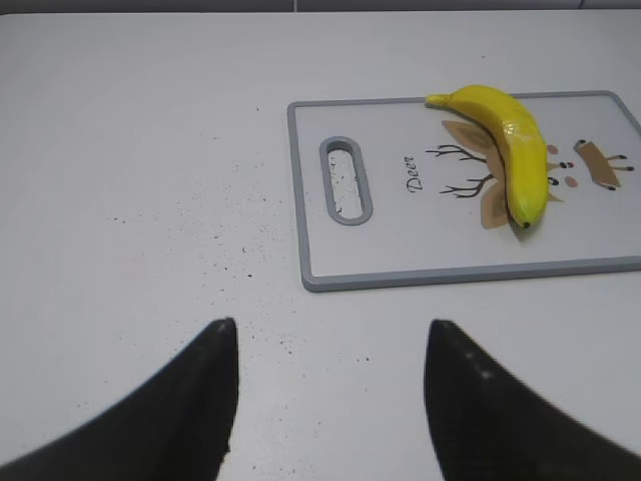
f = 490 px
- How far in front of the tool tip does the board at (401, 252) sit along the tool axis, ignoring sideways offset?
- 27.3 cm
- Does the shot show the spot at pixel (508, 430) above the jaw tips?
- No
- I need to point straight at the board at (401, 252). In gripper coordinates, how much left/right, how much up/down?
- 6.1 cm to the right and 9.0 cm down
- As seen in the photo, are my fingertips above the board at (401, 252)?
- No
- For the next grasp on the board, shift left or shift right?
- Right
